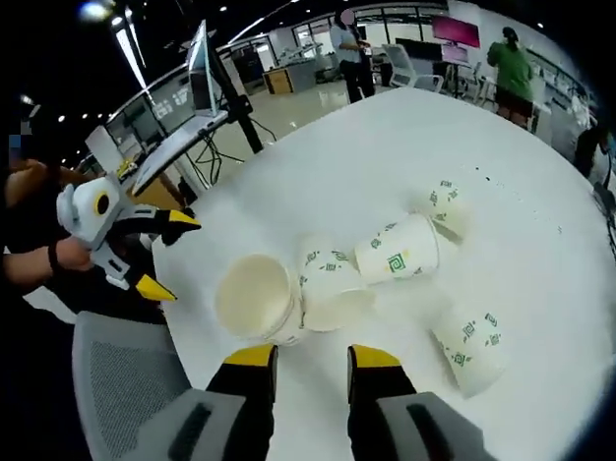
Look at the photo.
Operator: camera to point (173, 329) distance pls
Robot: Somewhere near 0.249 m.
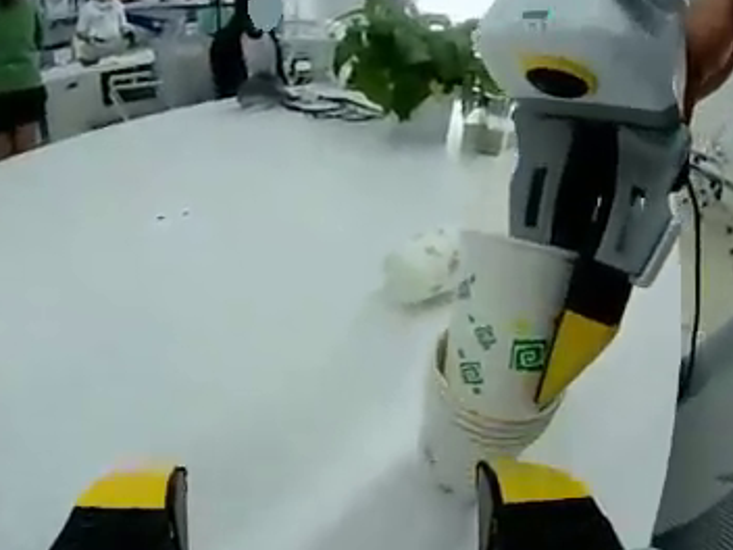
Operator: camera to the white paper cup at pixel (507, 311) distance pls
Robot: Somewhere near 0.189 m.
